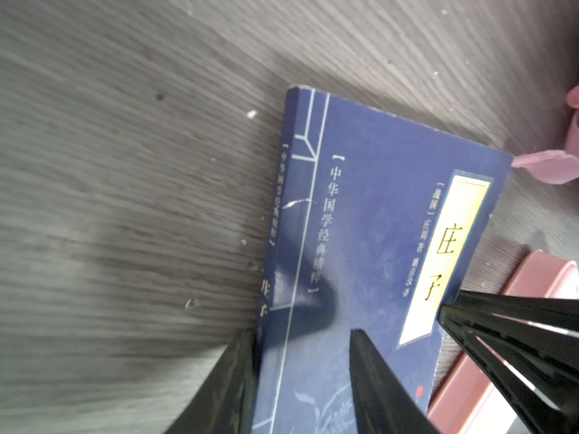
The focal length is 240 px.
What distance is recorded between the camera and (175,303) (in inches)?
3.32

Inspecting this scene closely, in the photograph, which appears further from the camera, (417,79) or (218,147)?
(417,79)

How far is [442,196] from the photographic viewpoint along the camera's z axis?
10.8cm

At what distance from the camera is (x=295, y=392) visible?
0.094m

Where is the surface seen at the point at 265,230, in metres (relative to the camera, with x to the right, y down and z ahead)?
(-0.008, 0.004, 0.091)

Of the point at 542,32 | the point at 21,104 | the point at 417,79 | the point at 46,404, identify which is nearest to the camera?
the point at 21,104

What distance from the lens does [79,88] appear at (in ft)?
0.194

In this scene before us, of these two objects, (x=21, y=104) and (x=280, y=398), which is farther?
(x=280, y=398)

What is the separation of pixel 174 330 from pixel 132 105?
2.67 inches

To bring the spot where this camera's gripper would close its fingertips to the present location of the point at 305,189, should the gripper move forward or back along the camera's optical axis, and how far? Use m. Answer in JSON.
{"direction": "back", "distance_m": 0.024}

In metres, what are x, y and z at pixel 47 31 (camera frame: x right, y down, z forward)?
(-0.053, -0.038, 0.055)

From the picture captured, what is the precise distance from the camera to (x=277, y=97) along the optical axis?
78 mm

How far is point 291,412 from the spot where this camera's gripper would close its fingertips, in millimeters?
23

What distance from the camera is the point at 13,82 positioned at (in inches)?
2.16

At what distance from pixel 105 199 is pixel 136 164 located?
0.012 metres

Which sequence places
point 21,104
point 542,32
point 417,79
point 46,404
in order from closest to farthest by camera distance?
1. point 21,104
2. point 46,404
3. point 417,79
4. point 542,32

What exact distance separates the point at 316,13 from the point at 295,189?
54mm

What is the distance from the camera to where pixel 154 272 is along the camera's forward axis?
7.8 cm

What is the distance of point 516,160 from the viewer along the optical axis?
0.451ft

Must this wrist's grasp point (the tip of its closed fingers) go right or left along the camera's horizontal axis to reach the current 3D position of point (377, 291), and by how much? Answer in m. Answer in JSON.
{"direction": "right", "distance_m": 0.035}

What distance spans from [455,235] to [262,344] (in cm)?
10.9

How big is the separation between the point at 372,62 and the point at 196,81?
2.50 inches

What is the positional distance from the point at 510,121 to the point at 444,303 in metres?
0.108

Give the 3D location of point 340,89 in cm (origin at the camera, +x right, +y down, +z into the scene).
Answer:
(1.9, -4.4, 8.7)

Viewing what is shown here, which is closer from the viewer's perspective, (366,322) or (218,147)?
(218,147)

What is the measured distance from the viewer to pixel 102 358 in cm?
8.0

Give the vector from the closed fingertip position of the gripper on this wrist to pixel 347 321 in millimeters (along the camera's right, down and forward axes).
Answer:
(20, -9, 2)
